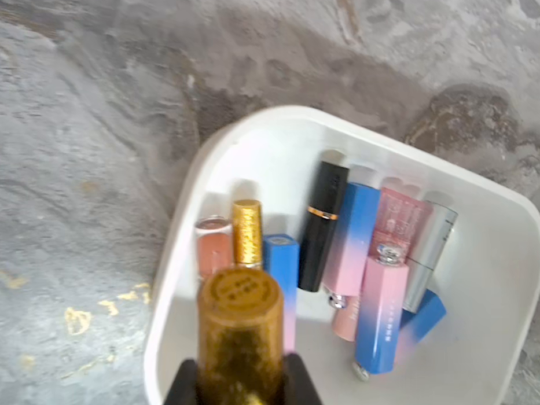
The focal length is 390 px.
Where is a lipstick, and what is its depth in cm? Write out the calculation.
Position in the image: (329, 188)
Edge pixels: (304, 289), (334, 165)
Size in pixels = √((334 − 304)² + (289 − 165)²) = 128 px
Actual size ≈ 8.0 cm
Distance from the camera = focal length × actual size ÷ size in pixels = 390 × 8.0 ÷ 128 = 24.4 cm
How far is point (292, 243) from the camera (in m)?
0.243
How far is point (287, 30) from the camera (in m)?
0.242
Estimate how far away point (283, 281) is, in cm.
24.2
